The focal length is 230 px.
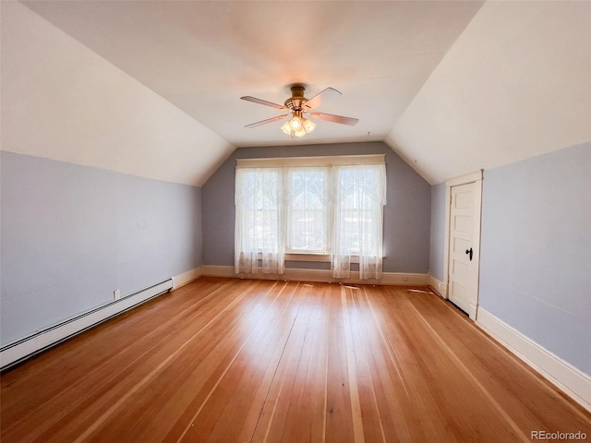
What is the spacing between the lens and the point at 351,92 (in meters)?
2.54

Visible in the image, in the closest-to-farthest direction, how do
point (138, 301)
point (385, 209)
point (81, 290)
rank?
point (81, 290) < point (138, 301) < point (385, 209)

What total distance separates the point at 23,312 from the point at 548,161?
15.6 feet

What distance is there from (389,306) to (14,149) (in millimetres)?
4429

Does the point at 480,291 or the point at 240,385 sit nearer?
the point at 240,385

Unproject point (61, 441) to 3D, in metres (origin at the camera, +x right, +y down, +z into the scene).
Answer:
(-1.37, 1.29, 1.37)

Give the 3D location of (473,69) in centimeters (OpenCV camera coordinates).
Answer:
(141, -121, 185)

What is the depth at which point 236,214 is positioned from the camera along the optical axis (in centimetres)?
471

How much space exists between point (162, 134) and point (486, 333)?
4.65 metres

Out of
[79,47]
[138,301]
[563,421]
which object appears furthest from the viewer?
[138,301]

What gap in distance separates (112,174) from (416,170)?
186 inches

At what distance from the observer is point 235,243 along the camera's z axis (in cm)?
473

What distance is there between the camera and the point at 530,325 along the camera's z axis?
6.86 feet

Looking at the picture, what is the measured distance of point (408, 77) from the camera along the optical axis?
2.26m

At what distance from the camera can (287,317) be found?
304cm

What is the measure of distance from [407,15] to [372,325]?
2.93 metres

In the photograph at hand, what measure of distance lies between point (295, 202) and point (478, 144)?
2891 mm

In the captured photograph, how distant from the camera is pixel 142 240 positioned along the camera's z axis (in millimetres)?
3477

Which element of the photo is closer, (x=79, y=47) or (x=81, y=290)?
(x=79, y=47)

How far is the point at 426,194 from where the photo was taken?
14.0ft

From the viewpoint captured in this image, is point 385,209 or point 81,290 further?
point 385,209

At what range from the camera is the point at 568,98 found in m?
1.52

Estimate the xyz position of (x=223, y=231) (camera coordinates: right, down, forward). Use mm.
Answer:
(-1500, 203, 4879)
